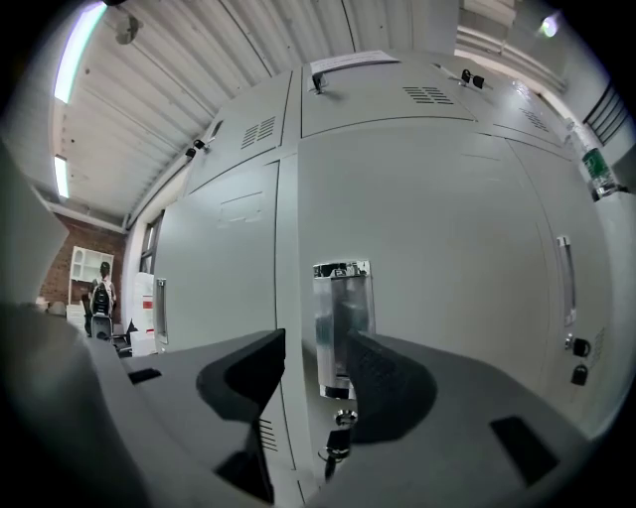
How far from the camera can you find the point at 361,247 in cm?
12.0

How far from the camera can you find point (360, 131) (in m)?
0.145

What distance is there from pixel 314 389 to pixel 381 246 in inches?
5.44

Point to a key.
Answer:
[338,441]

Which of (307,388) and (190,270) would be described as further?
(190,270)

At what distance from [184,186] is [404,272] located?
449 millimetres

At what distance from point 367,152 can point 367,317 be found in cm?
16.0

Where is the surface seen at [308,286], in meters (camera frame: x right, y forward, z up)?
(-0.007, 0.127, -0.026)

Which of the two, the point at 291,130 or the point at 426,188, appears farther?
the point at 291,130

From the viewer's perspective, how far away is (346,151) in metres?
0.144

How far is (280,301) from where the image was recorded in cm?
13.3

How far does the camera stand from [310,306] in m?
0.123

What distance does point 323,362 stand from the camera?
106 millimetres

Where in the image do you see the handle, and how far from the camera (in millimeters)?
[342,322], 106 millimeters

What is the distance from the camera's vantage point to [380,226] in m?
0.118

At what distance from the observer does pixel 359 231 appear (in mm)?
123

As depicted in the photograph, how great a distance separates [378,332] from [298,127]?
0.269m

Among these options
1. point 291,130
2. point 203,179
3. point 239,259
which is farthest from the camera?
point 203,179

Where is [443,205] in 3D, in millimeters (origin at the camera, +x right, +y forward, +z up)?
(109, 103, 44)
